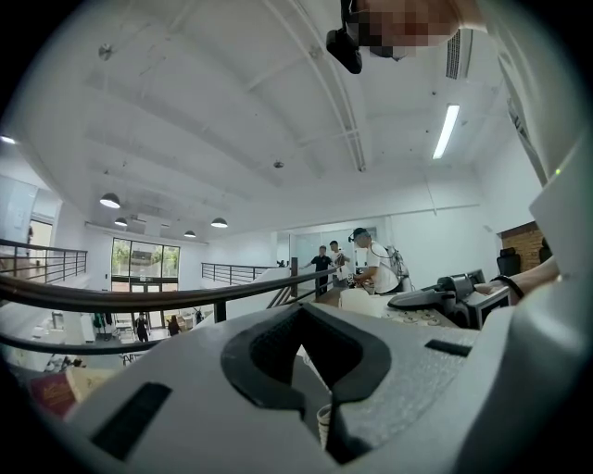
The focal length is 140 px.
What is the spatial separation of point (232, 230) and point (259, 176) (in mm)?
2977

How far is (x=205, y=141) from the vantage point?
2552 mm

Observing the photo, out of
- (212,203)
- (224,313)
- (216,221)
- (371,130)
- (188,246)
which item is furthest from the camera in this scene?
(188,246)

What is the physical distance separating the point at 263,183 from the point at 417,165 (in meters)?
4.577

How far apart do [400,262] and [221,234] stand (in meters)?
6.800

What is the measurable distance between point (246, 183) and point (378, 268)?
448.8 centimetres

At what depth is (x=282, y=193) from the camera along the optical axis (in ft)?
15.544

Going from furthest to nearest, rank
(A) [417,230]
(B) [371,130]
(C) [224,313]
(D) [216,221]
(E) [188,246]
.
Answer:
(E) [188,246] → (D) [216,221] → (A) [417,230] → (B) [371,130] → (C) [224,313]

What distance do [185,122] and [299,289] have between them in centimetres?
526.7

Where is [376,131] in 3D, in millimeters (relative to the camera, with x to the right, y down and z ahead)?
(1692, -2171, 2313)

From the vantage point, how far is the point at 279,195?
4.779m

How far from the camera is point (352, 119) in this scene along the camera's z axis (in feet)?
6.500

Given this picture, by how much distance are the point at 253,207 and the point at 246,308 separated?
384.7 cm

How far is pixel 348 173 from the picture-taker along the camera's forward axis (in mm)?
3670

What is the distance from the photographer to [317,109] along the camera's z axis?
6.766 ft

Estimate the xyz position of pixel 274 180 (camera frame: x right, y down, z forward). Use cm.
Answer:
(-70.0, -180.0, 438.4)

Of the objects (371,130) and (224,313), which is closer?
(224,313)

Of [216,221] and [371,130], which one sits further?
[216,221]

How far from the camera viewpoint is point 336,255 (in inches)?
145.88

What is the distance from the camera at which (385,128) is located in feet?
7.091

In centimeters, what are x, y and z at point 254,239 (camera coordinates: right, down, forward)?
(-161.4, 17.4, 527.7)

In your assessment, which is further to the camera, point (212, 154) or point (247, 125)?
point (212, 154)

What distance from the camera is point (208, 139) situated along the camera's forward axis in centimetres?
254.9
